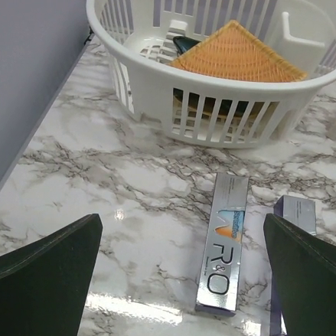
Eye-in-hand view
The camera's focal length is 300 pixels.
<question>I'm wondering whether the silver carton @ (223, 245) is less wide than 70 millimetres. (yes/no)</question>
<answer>yes</answer>
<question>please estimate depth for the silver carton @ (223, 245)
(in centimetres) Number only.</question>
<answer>37.8</answer>
